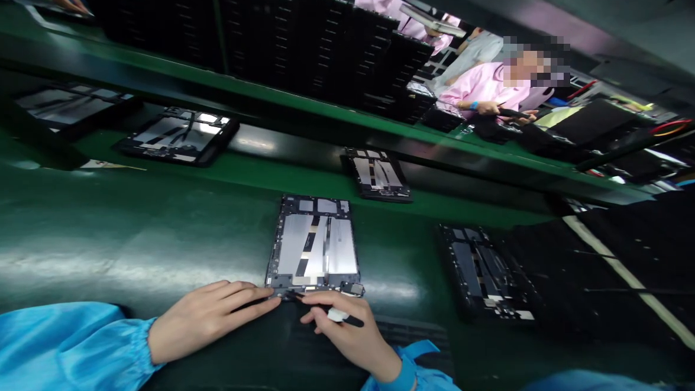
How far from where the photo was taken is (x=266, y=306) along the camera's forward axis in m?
0.23

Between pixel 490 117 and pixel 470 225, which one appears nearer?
pixel 470 225

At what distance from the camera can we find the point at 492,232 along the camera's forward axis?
1.799 ft

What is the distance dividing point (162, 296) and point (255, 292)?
138mm

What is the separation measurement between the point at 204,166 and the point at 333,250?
0.36 m

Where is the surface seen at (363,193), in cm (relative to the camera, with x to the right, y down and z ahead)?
(4.0, -0.5, 48.8)

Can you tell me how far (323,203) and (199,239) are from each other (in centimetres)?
23.6

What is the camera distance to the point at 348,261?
33.9 centimetres

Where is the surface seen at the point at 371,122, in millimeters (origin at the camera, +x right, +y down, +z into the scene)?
(102, -434, 861)

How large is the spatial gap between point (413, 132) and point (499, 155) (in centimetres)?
58.6

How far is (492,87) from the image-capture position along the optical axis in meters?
1.15

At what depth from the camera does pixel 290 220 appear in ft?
1.15

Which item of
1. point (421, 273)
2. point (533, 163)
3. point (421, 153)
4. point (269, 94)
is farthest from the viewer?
point (533, 163)

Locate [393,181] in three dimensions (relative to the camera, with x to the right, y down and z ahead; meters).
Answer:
(0.128, -0.054, 0.553)

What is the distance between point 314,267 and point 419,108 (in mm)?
971

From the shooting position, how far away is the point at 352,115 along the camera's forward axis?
32.96 inches

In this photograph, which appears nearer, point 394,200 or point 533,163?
point 394,200

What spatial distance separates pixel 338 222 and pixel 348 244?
58mm

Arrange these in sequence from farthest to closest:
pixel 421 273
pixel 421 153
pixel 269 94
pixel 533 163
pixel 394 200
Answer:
pixel 533 163 > pixel 421 153 > pixel 269 94 > pixel 394 200 > pixel 421 273

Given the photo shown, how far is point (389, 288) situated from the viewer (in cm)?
35.7

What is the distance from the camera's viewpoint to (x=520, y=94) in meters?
1.20

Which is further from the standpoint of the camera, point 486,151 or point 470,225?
point 486,151

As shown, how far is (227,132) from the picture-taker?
0.48 meters
